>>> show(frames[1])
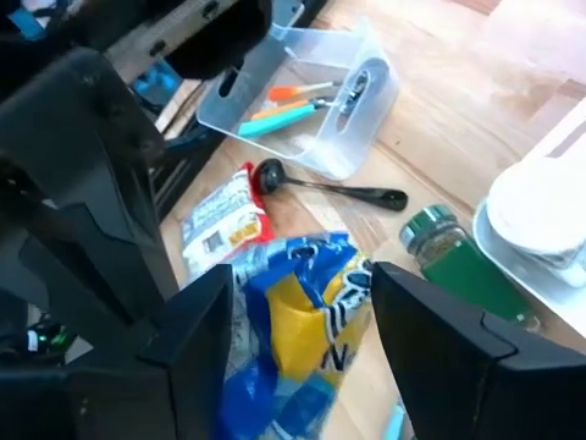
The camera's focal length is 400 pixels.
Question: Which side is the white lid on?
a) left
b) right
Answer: b)

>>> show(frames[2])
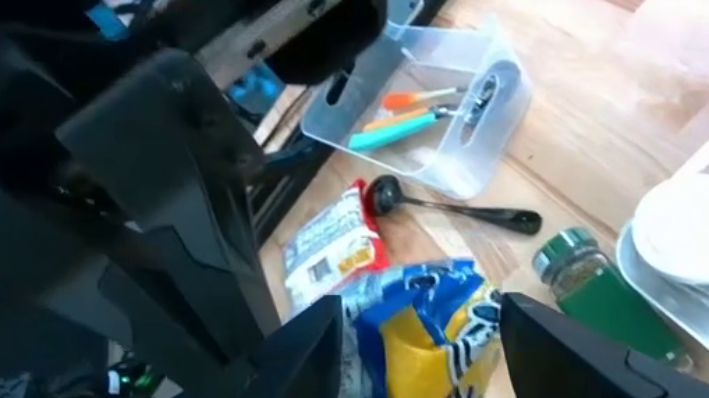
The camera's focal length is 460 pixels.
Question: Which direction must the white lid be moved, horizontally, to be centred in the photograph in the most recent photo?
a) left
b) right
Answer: a)

